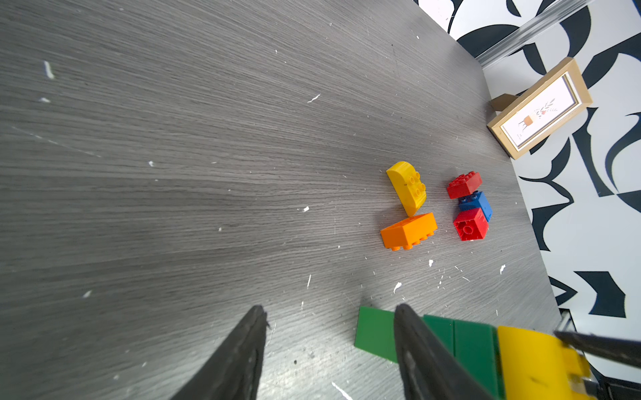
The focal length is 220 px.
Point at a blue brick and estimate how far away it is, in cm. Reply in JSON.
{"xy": [472, 202], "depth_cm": 36.2}
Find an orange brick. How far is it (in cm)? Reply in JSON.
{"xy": [410, 231], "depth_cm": 23.0}
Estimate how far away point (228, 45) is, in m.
0.20
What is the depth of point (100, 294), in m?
0.12
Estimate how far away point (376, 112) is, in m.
0.30
